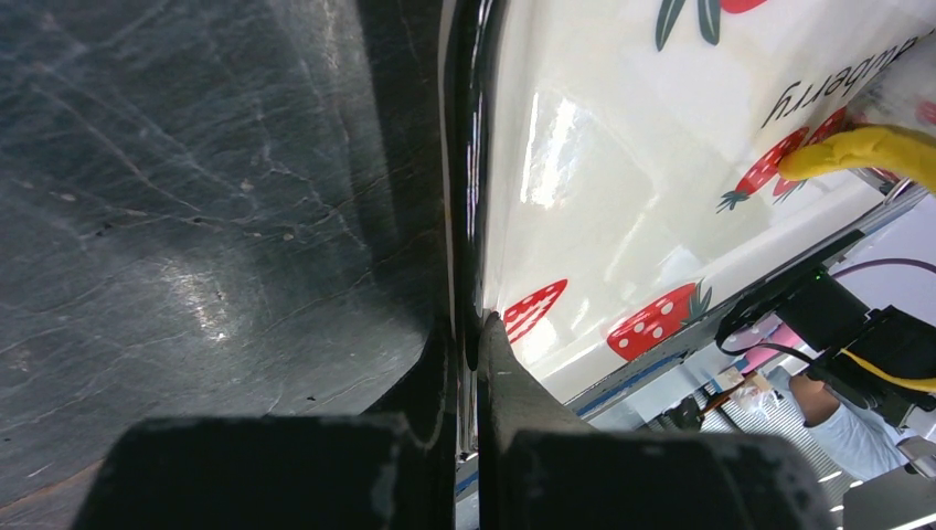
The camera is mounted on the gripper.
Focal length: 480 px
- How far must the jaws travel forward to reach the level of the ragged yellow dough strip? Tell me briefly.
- Approx. 6.6 centimeters.
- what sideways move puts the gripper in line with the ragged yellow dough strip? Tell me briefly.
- 15.9 centimeters right or so.
